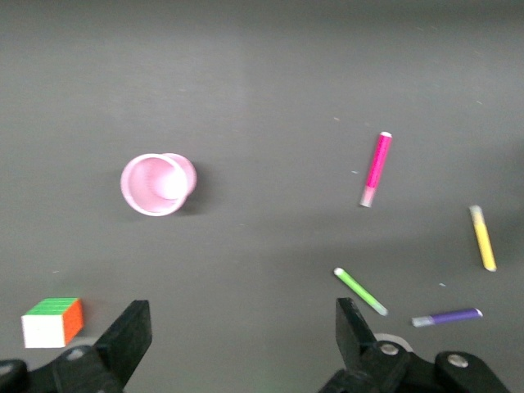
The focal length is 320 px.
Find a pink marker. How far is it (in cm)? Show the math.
Location: (376, 169)
Endpoints: (365, 207), (387, 132)
Size in pixels = √((387 - 365)² + (207 - 132)²) = 78 px
Actual size ≈ 13.5 cm
Distance = focal length × actual size / size in pixels = 320 × 13.5 / 78 = 55.4 cm
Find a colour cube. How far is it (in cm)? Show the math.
Location: (51, 322)
Endpoints: (52, 298), (52, 347)
Size in pixels = 347 - 298 = 49 px
Actual size ≈ 8.3 cm
Distance = focal length × actual size / size in pixels = 320 × 8.3 / 49 = 54.2 cm
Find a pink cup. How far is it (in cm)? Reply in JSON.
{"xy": [157, 183], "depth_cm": 53.9}
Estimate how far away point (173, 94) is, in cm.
52.0
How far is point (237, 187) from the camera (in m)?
0.55
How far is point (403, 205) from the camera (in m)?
0.57
